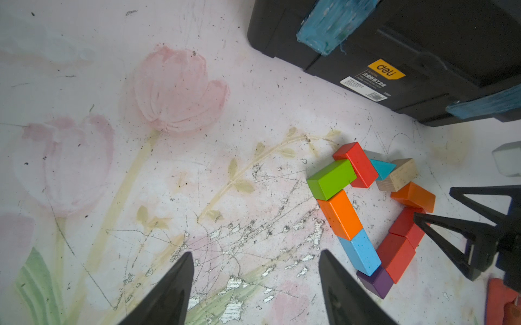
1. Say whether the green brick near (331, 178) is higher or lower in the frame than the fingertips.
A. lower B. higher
B.
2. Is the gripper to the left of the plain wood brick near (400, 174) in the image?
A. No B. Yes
B.
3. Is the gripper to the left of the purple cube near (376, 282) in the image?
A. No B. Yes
B.
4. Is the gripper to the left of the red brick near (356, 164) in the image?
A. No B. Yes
B.
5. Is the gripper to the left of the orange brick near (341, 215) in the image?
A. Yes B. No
A.
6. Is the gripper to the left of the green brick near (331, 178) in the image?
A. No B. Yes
B.
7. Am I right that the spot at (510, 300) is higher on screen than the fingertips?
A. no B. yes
A.
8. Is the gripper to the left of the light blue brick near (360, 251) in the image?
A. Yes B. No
A.
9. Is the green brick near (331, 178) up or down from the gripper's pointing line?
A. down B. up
A.
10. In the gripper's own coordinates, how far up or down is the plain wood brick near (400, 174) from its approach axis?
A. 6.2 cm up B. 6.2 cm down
B.
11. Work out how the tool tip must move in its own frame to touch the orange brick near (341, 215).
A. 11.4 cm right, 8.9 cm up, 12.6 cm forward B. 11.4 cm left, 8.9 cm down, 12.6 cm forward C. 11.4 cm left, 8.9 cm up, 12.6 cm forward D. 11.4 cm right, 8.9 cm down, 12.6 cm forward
D.
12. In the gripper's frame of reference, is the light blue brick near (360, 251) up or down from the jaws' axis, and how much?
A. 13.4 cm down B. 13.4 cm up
A.
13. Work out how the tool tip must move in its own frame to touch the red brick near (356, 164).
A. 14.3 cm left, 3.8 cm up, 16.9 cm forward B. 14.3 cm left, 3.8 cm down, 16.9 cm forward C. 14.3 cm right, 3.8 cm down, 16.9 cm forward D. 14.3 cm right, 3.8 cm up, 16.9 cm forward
C.
